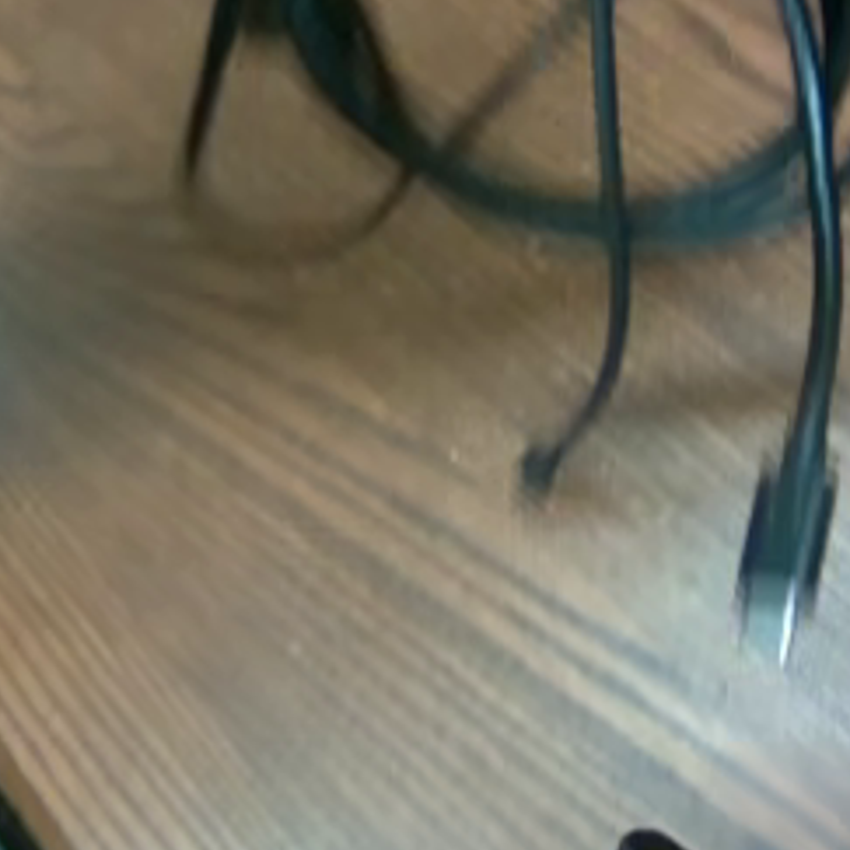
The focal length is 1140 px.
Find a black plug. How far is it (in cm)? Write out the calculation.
Pixel: (788, 526)
Opposite edges: (764, 652), (801, 463)
Apparent size = √((801 − 764)² + (652 − 463)²) = 193 px
Physical size ≈ 5.3 cm
Depth = focal length × physical size / apparent size = 1140 × 5.3 / 193 = 31.3 cm
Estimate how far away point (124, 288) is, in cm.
45.0
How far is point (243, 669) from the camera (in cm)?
38.9
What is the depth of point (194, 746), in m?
0.392
